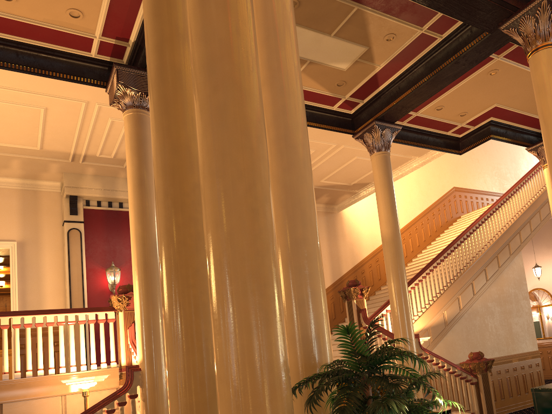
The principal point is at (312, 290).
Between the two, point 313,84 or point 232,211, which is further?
point 313,84

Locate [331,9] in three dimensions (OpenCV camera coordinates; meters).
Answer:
(0.18, -3.54, 5.92)

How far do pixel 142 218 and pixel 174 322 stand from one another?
11.8 ft

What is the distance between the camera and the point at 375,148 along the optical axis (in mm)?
8473

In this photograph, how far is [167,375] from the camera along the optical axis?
2.83 meters

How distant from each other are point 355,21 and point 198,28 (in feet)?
15.1

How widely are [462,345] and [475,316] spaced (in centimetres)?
87

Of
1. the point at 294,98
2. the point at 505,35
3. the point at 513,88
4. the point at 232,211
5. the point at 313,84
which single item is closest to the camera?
the point at 232,211

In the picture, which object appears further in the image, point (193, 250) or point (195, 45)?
point (193, 250)

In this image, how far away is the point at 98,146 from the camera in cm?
887

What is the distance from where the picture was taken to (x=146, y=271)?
5.85 metres

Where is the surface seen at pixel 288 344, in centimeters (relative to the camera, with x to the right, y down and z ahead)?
(-17, 38, 327)

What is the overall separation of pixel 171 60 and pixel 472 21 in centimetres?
461

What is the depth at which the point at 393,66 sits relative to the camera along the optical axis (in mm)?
7269

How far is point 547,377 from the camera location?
17.1 metres

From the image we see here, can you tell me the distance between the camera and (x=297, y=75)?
11.7 ft

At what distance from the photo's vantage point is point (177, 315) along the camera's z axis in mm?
2805

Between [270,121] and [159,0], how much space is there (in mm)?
1038

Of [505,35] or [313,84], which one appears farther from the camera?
[313,84]

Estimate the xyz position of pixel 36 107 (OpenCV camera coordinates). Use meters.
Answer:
(-4.38, -2.88, 7.37)

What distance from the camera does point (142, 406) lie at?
223 inches

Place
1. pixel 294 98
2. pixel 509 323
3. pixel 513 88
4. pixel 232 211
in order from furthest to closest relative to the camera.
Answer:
pixel 509 323
pixel 513 88
pixel 294 98
pixel 232 211

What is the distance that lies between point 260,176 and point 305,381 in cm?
119
